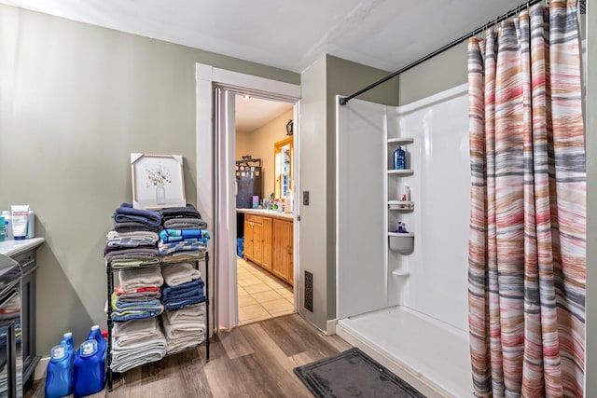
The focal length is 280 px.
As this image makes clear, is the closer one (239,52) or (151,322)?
(151,322)

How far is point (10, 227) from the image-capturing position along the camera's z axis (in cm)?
170

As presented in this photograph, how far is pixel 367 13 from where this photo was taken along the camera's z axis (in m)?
1.87

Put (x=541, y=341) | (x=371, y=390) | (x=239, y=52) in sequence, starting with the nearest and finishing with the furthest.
1. (x=541, y=341)
2. (x=371, y=390)
3. (x=239, y=52)

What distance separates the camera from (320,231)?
247 centimetres

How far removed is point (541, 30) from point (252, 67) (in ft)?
6.56

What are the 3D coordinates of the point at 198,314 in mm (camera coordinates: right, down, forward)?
(-693, 799, 1964)

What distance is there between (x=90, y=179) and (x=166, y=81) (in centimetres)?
90

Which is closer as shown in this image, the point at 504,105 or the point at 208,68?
the point at 504,105

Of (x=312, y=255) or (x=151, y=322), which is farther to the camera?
(x=312, y=255)

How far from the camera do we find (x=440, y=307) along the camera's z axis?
241 centimetres

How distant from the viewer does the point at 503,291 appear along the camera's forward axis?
1232mm

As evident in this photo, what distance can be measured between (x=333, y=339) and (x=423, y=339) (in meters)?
0.69

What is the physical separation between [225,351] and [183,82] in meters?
2.10

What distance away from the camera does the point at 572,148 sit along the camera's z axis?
1.08 meters

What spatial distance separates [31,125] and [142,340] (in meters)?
1.54

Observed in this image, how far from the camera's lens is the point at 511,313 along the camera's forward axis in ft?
3.97

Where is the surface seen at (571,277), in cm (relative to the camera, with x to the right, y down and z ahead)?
(104, 30, 108)

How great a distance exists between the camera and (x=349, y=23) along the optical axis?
199 cm

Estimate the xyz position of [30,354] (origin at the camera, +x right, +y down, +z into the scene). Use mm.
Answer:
(-1624, 943, 1721)

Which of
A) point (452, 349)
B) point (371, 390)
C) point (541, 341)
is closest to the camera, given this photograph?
point (541, 341)

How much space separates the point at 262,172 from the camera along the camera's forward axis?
216 inches

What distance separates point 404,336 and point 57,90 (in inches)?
118
